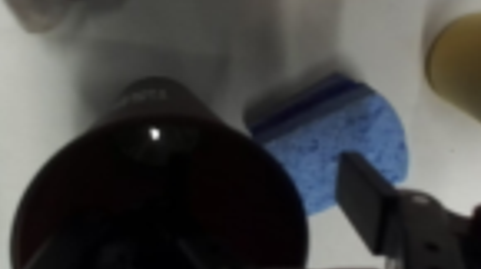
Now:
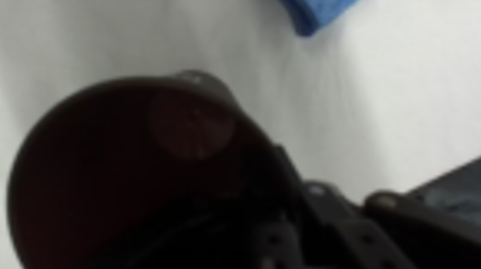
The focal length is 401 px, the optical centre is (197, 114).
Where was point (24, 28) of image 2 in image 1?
out of view
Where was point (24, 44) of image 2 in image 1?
out of view
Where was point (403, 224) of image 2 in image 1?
on the gripper
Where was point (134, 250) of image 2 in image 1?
on the gripper
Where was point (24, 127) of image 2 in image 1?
out of view
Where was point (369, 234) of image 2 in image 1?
on the gripper
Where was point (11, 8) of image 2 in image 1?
out of view
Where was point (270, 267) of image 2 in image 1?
on the gripper
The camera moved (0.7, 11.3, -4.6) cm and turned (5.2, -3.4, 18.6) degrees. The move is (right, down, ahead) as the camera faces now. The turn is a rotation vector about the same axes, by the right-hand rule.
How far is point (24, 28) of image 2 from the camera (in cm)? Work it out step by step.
Same point in image 1: out of view, so can't triangulate
Depth by eye ≈ 28.3 cm
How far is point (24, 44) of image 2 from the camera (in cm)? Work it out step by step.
Same point in image 1: out of view, so can't triangulate
Depth by eye ≈ 28.5 cm
